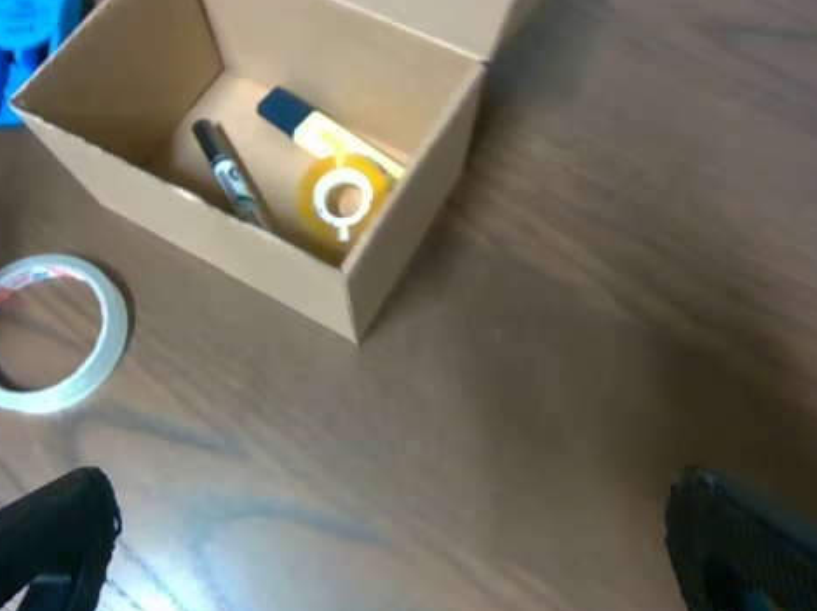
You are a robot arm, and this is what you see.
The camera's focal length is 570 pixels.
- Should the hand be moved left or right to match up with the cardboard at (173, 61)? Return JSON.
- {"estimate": "left"}
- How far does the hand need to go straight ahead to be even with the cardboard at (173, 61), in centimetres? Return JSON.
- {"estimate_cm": 30.9}
